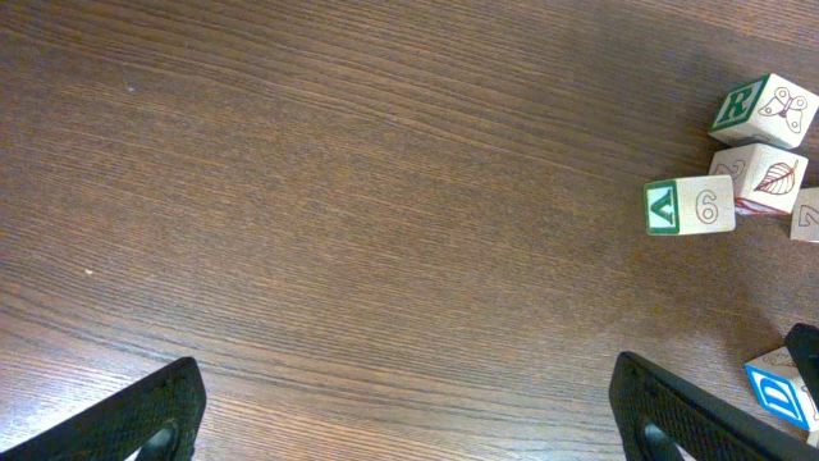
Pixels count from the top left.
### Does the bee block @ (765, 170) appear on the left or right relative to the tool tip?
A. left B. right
B.

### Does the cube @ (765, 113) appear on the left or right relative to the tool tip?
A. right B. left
A.

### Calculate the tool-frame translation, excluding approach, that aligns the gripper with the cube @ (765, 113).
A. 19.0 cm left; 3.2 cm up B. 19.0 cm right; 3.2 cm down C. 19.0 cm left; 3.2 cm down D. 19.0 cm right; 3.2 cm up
D.

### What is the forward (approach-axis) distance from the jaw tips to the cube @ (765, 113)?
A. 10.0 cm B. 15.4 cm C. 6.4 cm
B.

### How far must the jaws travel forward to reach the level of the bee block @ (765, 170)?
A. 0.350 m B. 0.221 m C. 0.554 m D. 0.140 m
D.

